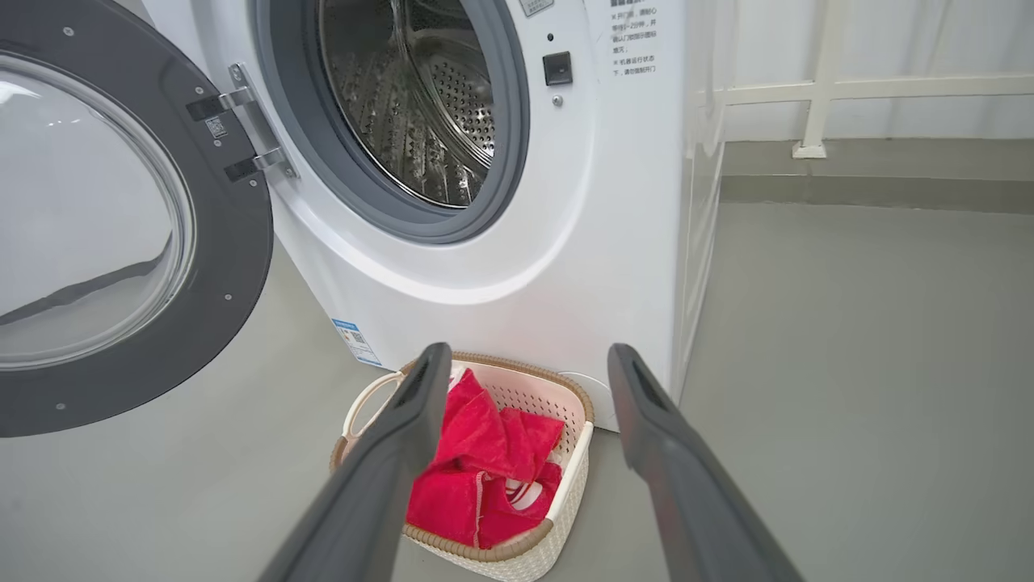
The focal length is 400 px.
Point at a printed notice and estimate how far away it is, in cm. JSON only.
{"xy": [633, 53], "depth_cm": 26.2}
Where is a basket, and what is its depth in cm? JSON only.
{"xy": [529, 389], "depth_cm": 51.5}
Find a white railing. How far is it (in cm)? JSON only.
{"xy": [824, 90], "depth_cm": 85.3}
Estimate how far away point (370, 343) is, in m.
0.70
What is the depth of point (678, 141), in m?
0.28
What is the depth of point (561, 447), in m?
0.49
